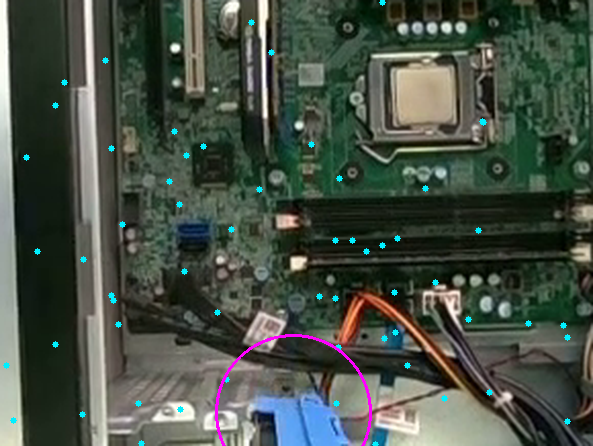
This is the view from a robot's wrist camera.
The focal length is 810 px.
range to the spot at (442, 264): 415 mm.
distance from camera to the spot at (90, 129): 271 mm.
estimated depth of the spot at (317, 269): 413 mm.
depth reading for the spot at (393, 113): 418 mm.
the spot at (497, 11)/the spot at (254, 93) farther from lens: The spot at (497, 11).
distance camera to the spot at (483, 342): 427 mm.
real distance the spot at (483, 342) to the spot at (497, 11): 171 mm.
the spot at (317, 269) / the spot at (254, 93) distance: 104 mm.
